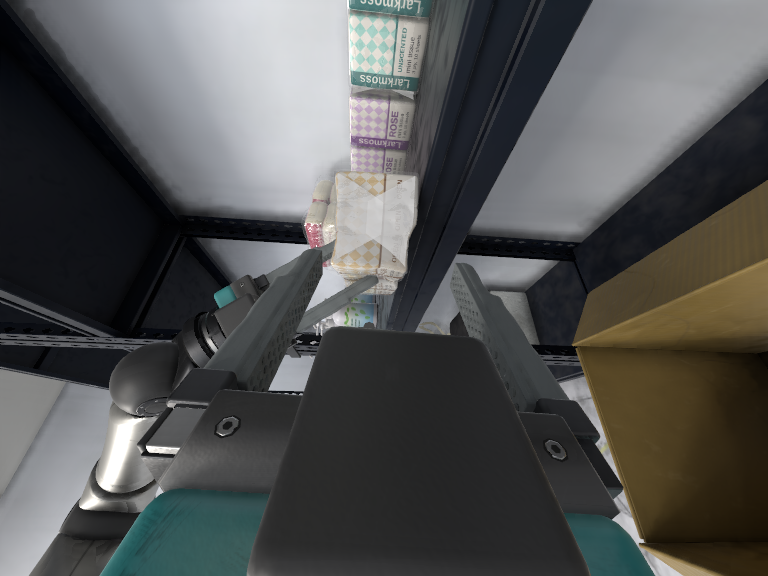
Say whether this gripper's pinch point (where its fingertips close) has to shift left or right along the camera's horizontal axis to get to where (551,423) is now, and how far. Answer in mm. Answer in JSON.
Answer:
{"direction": "right", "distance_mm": 36}

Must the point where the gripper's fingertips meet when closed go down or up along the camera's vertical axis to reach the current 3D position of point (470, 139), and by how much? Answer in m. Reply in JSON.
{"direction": "up", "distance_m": 0.090}

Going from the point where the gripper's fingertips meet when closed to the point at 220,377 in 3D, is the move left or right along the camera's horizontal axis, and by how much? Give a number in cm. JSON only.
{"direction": "left", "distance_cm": 4.7}

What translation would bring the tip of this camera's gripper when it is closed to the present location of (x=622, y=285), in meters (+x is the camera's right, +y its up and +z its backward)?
(0.374, -0.008, -0.257)

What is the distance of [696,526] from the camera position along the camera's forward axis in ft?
1.14

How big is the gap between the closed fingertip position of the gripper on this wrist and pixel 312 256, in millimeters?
46

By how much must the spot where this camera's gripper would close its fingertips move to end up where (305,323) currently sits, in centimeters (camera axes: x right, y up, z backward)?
(-8.1, -4.8, -10.3)

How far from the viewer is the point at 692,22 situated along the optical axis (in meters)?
0.40

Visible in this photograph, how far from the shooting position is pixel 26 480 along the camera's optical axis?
1.41 meters

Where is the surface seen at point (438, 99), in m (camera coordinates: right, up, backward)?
(0.036, 0.123, -0.176)

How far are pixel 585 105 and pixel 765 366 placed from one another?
0.56 m

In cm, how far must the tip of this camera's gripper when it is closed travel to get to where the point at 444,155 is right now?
9.5

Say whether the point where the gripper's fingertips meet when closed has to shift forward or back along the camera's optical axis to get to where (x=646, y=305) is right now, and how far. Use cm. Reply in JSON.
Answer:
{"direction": "forward", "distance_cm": 18.1}

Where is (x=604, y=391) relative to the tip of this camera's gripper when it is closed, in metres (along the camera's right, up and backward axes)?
(0.345, -0.175, -0.256)

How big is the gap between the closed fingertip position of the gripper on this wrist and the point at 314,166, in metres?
0.55

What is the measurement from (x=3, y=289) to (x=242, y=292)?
16.39 inches

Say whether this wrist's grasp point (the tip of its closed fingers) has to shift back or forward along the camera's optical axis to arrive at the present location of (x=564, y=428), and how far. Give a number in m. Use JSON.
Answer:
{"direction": "back", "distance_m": 0.108}

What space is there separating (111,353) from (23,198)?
113.1cm

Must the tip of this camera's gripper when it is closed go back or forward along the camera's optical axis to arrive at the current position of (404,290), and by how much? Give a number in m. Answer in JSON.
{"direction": "forward", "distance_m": 0.207}

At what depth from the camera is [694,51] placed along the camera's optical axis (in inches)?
16.91
